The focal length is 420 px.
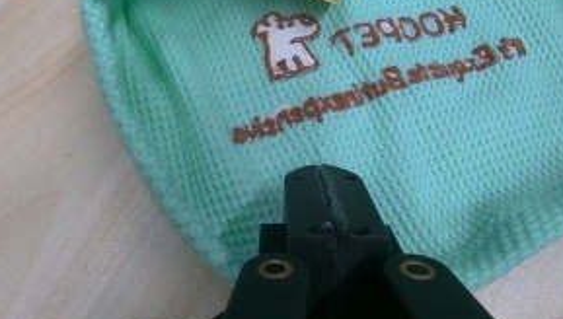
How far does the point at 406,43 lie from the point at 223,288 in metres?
0.092

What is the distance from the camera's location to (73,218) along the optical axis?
111 mm

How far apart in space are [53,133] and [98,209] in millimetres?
27

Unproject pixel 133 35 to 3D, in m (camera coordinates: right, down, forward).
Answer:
(-0.045, -0.037, 0.129)

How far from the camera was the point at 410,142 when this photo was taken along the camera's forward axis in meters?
0.121

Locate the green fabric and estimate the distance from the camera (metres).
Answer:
(415, 88), 0.128 metres

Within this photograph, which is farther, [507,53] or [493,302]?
[507,53]

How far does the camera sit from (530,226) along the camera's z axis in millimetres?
113

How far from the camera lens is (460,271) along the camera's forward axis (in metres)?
0.103

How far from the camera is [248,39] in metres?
0.130

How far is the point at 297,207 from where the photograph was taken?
84mm

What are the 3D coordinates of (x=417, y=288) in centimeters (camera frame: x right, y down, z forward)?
(2.1, 2.0, 6.4)

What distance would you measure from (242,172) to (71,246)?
0.164ft

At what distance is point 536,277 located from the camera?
111 millimetres

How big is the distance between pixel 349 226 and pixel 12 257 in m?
0.087

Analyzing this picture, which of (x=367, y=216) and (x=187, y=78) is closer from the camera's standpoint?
(x=367, y=216)

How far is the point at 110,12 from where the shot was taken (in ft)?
0.406
